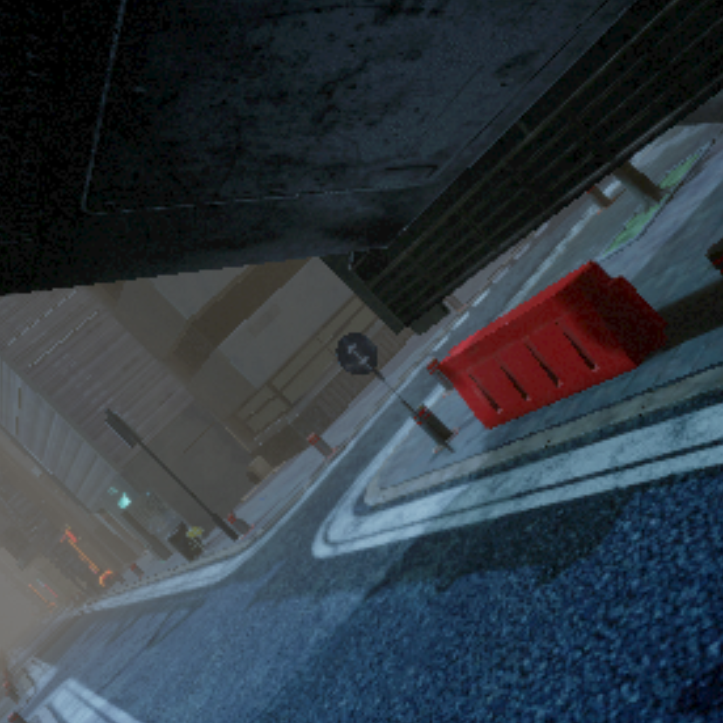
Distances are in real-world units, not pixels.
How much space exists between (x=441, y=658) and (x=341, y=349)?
437 cm

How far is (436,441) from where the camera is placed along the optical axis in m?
10.4

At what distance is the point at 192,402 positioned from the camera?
24820 mm

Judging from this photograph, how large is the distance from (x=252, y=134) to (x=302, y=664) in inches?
219

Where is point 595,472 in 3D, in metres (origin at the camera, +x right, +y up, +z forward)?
(1.73, -0.82, 6.21)

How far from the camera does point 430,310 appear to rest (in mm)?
7243

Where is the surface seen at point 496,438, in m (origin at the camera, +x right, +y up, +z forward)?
(1.41, -0.80, 8.79)

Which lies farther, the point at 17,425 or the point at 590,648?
the point at 17,425

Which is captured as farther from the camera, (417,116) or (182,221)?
(182,221)

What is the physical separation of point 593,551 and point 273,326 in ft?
57.1

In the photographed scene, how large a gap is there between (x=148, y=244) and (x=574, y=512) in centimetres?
345

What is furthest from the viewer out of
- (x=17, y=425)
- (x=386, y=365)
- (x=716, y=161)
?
(x=17, y=425)

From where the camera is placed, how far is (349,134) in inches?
180

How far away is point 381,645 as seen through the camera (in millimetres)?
6848

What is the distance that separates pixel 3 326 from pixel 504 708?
21.8 metres

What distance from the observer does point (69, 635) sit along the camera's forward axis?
37081 mm

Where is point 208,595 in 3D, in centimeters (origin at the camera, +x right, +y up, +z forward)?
(-286, -437, 1575)

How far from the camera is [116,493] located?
1023 inches

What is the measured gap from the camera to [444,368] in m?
9.22

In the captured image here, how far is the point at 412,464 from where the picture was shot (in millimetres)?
10867

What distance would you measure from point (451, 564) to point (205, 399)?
59.7 ft

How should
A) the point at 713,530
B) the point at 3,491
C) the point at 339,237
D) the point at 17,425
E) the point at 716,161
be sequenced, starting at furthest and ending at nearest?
the point at 3,491, the point at 17,425, the point at 716,161, the point at 339,237, the point at 713,530
